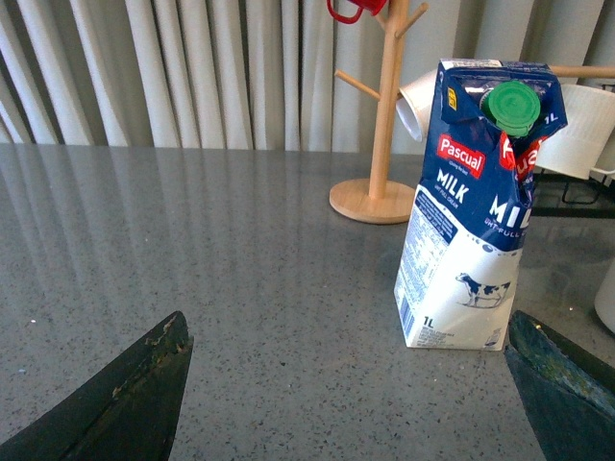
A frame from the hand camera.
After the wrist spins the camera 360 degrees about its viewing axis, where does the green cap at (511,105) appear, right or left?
right

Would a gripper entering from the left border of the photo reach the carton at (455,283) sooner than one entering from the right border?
no

